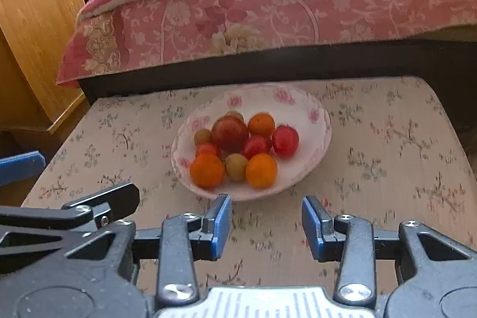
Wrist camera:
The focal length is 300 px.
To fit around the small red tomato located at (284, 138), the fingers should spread 0.029 metres.
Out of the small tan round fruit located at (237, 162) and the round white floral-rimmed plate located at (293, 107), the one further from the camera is the round white floral-rimmed plate.
